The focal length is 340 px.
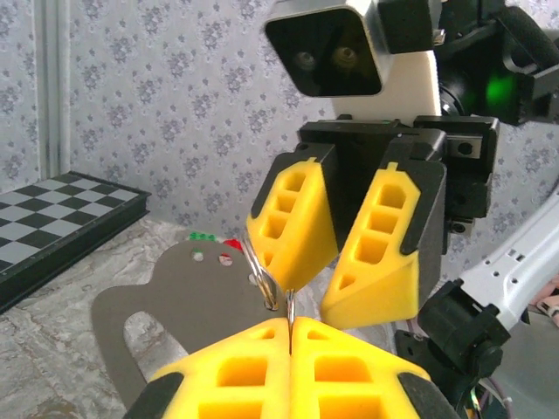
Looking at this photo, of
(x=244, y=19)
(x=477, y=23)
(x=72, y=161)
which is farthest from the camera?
(x=72, y=161)

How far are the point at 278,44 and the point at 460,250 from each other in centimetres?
69.4

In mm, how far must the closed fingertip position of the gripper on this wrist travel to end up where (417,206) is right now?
66

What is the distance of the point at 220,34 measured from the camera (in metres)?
0.626

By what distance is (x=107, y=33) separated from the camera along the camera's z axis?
65.0 centimetres

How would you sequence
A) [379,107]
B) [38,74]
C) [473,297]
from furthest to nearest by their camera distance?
[38,74] → [473,297] → [379,107]

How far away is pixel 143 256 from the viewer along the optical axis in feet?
1.844

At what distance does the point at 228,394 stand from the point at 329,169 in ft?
0.386

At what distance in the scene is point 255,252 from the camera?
5.55 inches

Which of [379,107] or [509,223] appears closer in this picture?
[379,107]

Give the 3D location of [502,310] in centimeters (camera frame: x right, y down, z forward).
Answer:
(23.2, 10.6, 35.9)

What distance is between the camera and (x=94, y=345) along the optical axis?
388 mm

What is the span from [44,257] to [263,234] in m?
0.428

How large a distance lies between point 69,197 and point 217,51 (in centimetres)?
37.7

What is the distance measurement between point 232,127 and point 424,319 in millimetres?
487

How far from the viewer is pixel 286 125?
0.667 m

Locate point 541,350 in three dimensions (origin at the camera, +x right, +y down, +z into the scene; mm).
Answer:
(443, 241, 582)

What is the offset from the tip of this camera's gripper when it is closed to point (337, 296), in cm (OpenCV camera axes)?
(1.7, -0.6, 2.4)

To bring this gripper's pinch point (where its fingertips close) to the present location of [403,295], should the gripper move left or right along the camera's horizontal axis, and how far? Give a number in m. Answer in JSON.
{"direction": "right", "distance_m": 0.041}

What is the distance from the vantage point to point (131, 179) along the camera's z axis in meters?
0.753

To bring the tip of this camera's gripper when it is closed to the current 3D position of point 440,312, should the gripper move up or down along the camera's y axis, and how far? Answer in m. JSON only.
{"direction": "down", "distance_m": 0.083}

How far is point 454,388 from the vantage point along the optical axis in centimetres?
39.0

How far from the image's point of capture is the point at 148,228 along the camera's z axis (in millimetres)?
647

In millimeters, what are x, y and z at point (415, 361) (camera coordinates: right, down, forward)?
(163, 188, 422)

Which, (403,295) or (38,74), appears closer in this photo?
(403,295)

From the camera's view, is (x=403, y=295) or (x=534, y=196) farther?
(x=534, y=196)

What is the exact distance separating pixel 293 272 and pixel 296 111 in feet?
1.824
